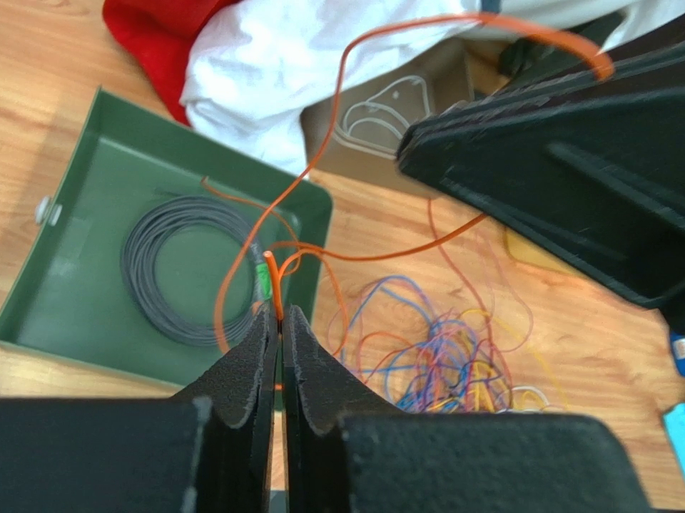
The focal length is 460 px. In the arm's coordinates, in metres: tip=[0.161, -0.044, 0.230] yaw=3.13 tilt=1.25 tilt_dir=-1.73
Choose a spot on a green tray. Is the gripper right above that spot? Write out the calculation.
Green tray: pixel (87, 182)
Going straight down, the gripper lands at: (151, 377)
Gap right in the image: about -0.066 m
Gap up in the image: about 0.146 m
Image right, in the arm's axes = (cos(yaw), sin(yaw)) = (cos(3.13), sin(3.13)) = (-1.000, 0.012)
Image up, in the arm's axes = (-sin(yaw), cos(yaw)) = (-0.012, -1.000)
Move = gap right * image right + gap up * image up = -0.066 * (-1.000, 0.012) + 0.146 * (-0.012, -1.000) = (0.064, -0.147) m
New position = tip + move = (0.161, -0.044) + (0.064, -0.147) = (0.225, -0.191) m
Distance to move = sqrt(0.064^2 + (-0.147)^2) = 0.160 m
Lined up (within 0.02 m)? 0.160 >= 0.02, so no
